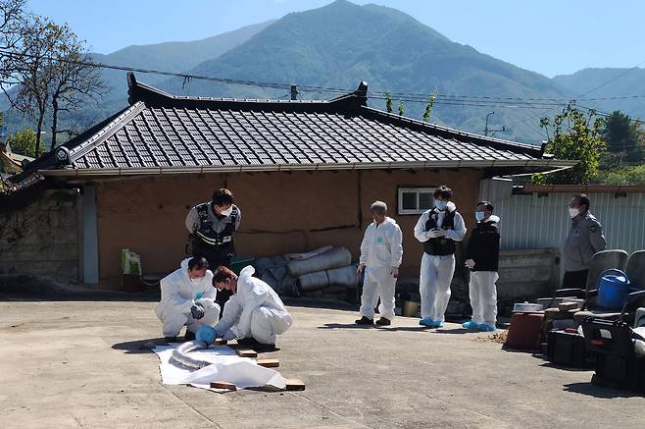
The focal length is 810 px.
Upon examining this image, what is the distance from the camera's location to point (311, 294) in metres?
15.3

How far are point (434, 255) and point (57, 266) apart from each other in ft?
22.3

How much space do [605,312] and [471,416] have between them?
3.57m

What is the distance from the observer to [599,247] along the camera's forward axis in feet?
36.0

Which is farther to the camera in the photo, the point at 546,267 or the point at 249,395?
the point at 546,267

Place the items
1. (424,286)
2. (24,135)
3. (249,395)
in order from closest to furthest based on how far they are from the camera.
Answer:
1. (249,395)
2. (424,286)
3. (24,135)

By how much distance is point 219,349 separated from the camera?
7.72m

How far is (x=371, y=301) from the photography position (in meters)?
11.1

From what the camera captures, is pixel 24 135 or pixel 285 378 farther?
pixel 24 135

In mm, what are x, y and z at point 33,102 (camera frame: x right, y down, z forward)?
(-9820, -3801, 27547)

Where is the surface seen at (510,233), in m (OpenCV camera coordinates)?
(4.15, 0.41, 17.89)

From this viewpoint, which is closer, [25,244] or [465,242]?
[25,244]

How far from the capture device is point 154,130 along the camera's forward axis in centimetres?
1550

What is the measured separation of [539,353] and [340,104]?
10.8 m

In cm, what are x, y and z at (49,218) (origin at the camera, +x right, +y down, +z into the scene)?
(-472, 7, 1401)

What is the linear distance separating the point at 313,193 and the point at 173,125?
10.1ft

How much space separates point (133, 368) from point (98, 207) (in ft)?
25.2

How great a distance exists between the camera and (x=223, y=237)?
9.09 meters

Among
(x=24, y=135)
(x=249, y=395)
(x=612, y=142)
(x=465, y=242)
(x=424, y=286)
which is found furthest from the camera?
(x=612, y=142)

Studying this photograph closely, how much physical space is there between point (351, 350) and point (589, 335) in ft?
7.96

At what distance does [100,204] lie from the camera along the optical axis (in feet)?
46.4

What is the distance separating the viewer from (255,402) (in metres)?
6.00

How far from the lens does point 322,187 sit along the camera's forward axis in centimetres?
1595
